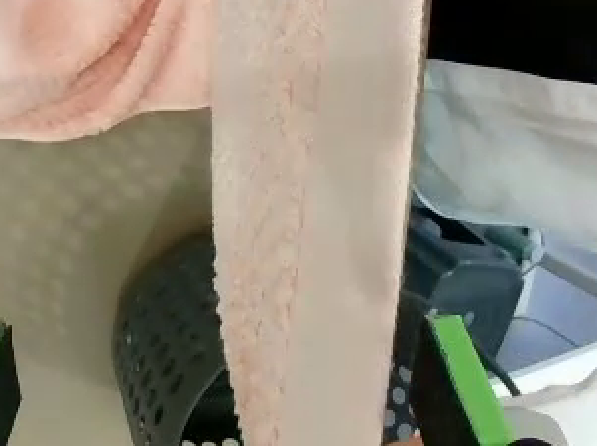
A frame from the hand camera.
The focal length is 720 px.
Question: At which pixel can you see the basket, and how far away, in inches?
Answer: 169,403, 16 inches

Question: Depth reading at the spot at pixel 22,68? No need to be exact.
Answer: The camera is 17 inches from the spot at pixel 22,68.

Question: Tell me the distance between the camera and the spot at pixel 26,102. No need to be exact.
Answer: About 18 inches.

